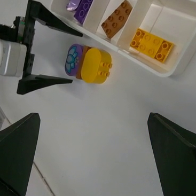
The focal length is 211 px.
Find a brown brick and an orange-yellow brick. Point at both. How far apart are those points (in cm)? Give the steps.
Brown brick: pixel (116, 15), depth ≈ 36.6 cm
Orange-yellow brick: pixel (152, 44), depth ≈ 31.2 cm
Gap in the image plane ≈ 7.9 cm
Depth gap = 36.6 − 31.2 = 5.4 cm
Distance = √(gap in the image plane² + depth gap²) = √(7.9² + 5.4²) = 9.6 cm
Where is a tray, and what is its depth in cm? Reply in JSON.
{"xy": [189, 4], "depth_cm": 25.3}
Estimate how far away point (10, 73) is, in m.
0.25
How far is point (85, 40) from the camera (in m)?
0.43
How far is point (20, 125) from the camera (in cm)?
11.5
